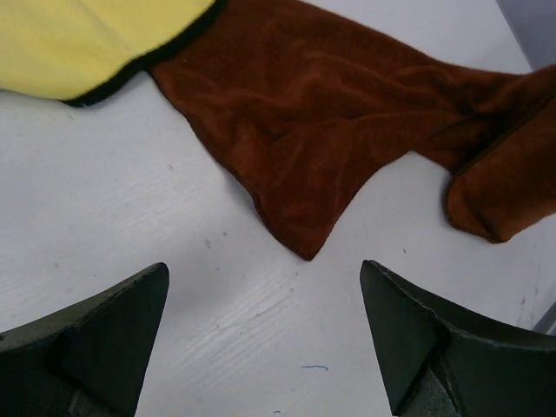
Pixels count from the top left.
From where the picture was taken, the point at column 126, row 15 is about 26 centimeters away.
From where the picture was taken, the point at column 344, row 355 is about 29 centimeters away.
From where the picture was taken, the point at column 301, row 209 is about 28 centimeters away.
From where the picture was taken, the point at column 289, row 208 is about 28 centimeters away.
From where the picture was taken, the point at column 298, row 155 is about 28 centimeters away.
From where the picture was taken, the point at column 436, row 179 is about 35 centimeters away.
